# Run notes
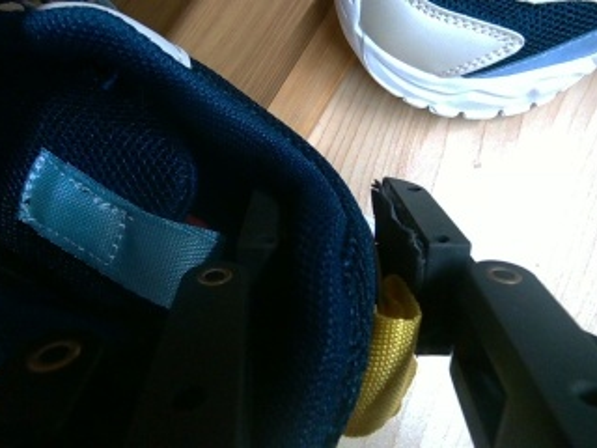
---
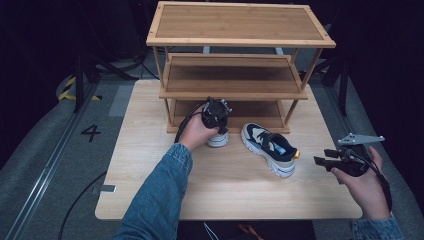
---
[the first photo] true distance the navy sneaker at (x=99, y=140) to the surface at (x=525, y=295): 0.104 meters
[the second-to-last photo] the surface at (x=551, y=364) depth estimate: 0.053 meters
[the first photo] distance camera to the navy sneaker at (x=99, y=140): 0.106 meters
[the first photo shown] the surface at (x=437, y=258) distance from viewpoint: 0.080 meters
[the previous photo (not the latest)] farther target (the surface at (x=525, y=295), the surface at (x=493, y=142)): the surface at (x=493, y=142)
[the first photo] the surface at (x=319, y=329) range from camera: 0.075 meters
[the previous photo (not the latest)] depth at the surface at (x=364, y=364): 0.076 meters
